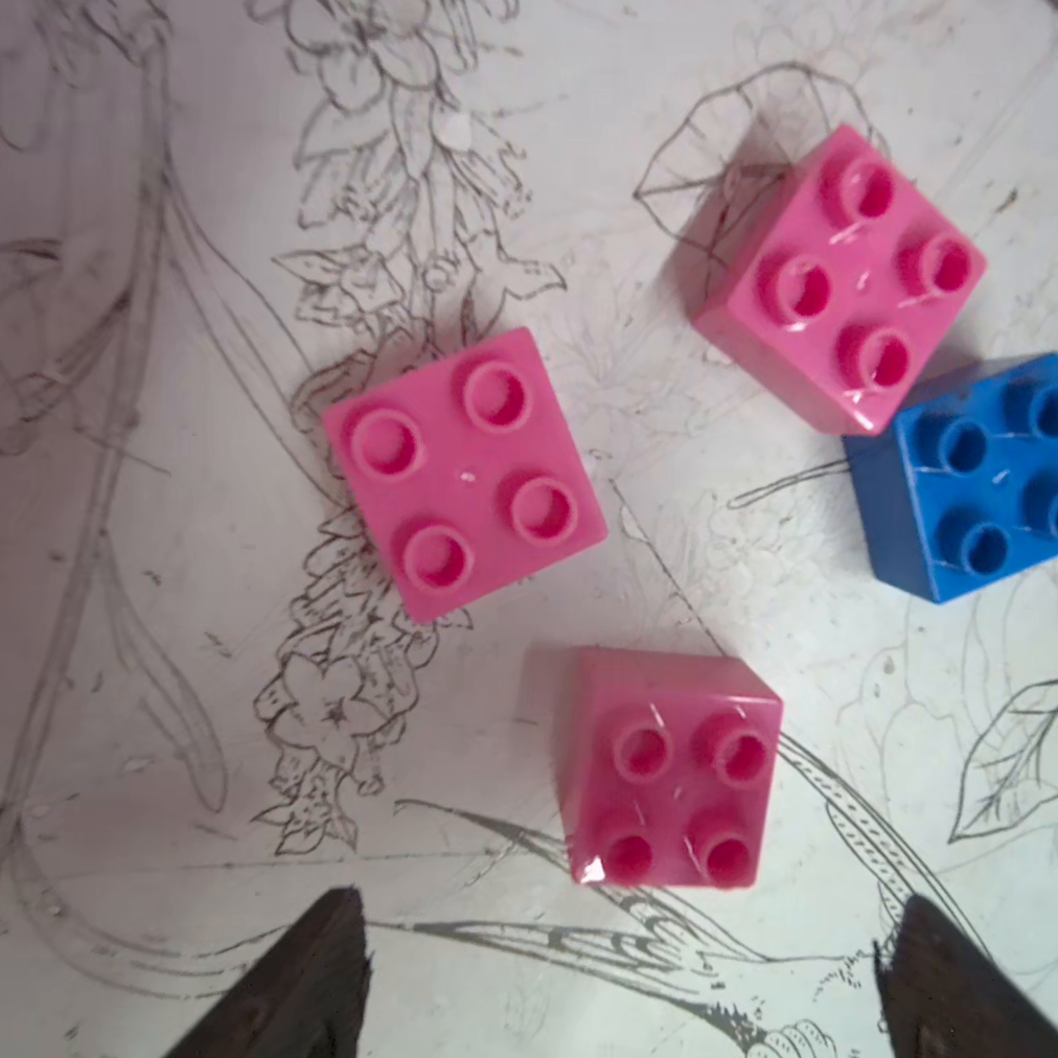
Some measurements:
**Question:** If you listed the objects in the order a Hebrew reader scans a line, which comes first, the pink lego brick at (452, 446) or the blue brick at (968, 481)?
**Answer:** the blue brick

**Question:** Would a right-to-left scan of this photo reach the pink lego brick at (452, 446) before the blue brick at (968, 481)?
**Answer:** no

